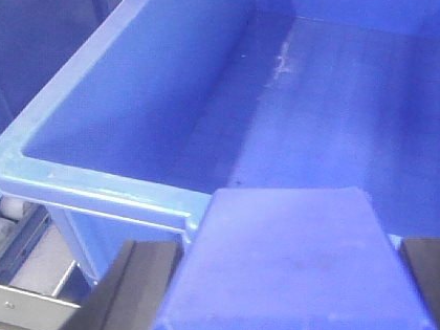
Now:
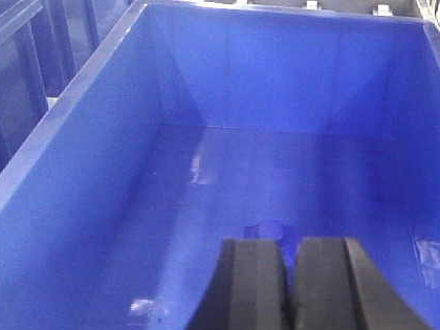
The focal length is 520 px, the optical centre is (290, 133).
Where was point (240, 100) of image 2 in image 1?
out of view
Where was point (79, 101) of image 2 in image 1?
out of view
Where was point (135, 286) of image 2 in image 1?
[219, 153]
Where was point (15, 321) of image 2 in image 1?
[114, 155]
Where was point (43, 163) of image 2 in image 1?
[145, 16]
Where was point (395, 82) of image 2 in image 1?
out of view
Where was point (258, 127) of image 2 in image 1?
[348, 22]
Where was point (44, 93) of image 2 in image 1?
out of view
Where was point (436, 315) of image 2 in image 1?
out of view
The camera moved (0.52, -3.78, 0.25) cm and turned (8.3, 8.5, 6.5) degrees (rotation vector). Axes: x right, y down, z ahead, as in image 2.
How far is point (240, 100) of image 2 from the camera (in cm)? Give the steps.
In image 1: out of view, so can't triangulate
Depth ~ 66.8 cm
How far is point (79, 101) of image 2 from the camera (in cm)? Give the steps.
In image 1: out of view, so can't triangulate
Depth ~ 43.4 cm
